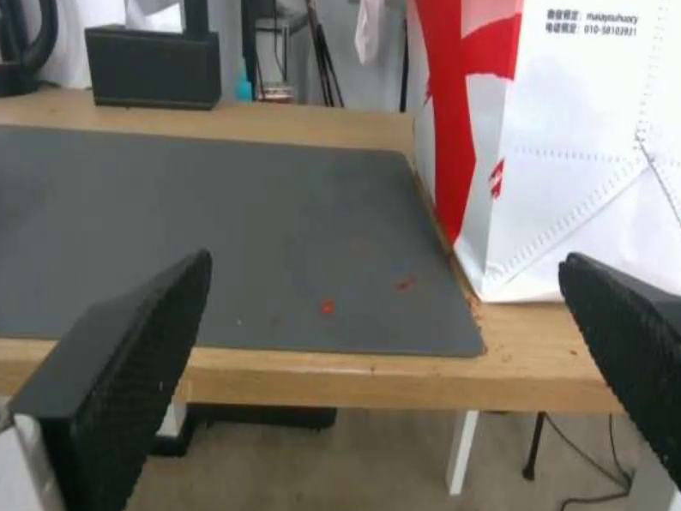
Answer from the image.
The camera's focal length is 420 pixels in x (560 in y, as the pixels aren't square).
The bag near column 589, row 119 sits 11.0 inches from the camera.
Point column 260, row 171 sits 21.3 inches from the camera.
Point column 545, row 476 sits 51.0 inches from the camera.
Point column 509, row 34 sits 10.8 inches from the camera.
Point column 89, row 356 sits 3.0 inches from the camera.
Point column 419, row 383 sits 10.2 inches from the camera.
